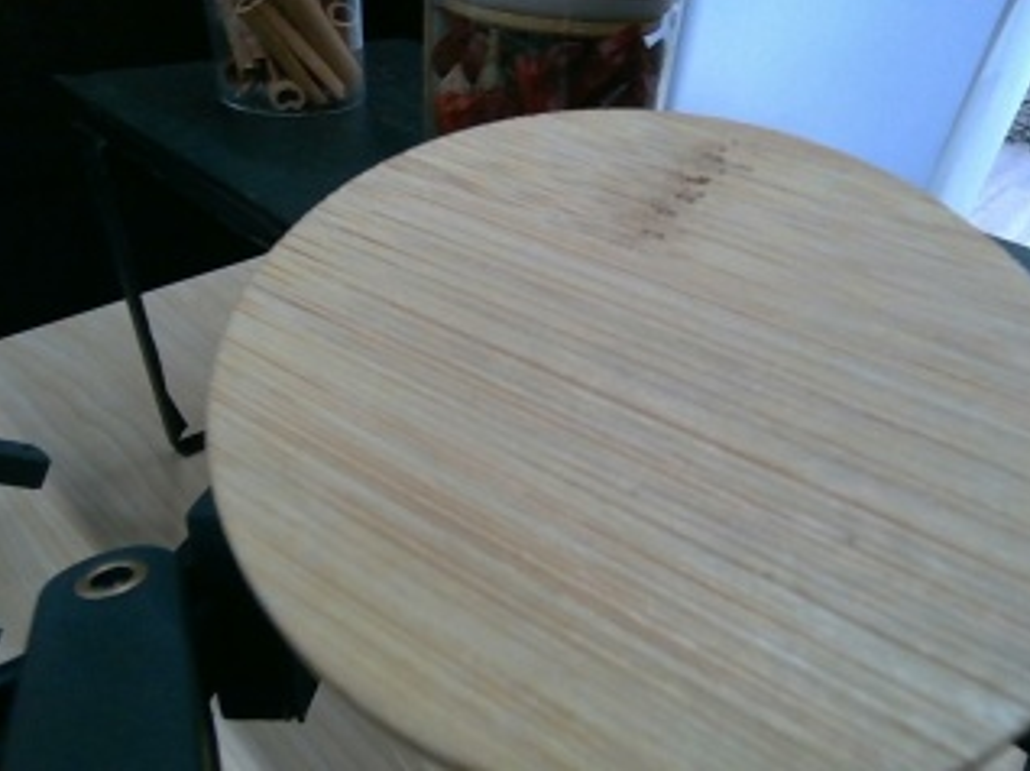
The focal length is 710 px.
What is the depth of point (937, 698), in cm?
5.2
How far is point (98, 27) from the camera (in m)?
1.091
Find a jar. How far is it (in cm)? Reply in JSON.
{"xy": [532, 53], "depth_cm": 15.8}
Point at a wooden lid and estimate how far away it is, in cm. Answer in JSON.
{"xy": [672, 461], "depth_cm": 6.7}
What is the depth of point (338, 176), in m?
0.255
